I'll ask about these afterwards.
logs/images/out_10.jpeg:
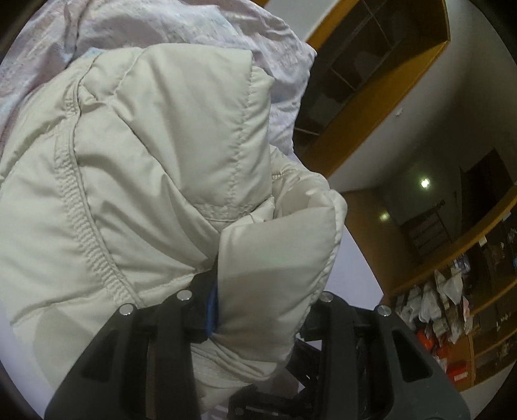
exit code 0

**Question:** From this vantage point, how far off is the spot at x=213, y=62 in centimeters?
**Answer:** approximately 9.5 centimetres

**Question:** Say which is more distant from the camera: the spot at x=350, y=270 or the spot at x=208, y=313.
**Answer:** the spot at x=350, y=270

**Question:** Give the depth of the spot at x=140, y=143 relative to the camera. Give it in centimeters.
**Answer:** approximately 10.2 centimetres

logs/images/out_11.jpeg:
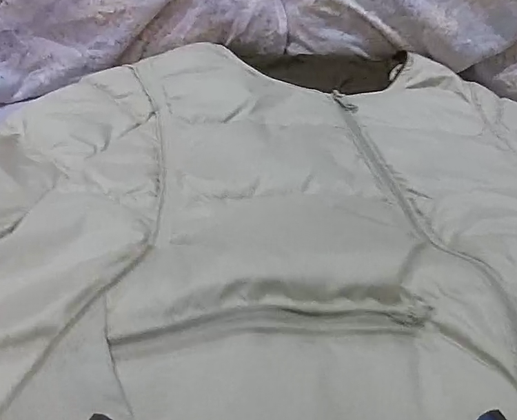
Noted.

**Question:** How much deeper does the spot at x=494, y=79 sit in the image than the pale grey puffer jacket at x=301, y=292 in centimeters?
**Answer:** approximately 28.7 centimetres

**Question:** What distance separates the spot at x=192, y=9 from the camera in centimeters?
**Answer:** approximately 40.4 centimetres

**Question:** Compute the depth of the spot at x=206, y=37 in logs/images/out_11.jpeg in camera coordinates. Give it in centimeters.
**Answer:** approximately 41.7 centimetres

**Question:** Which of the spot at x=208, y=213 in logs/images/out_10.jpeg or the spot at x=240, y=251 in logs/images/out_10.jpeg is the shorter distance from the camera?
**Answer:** the spot at x=240, y=251 in logs/images/out_10.jpeg

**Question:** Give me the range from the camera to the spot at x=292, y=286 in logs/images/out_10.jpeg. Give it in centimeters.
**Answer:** approximately 6.9 centimetres

